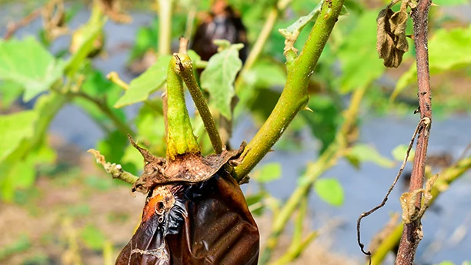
The thick green stem @ (178, 117), length end to end? [mm]
Answer:
Approximately 45 mm.
Which is closest to the camera between the leaf with holes @ (15, 64) and the thick green stem @ (178, 117)?
Answer:
That's the thick green stem.
From the camera, how far is the thin twig @ (386, 196)? [mm]
Answer:
It's 377 mm away.
Looking at this photo, what's the depth of the rotting eggplant @ (187, 236)? [mm]
Answer:
Estimated at 404 mm.
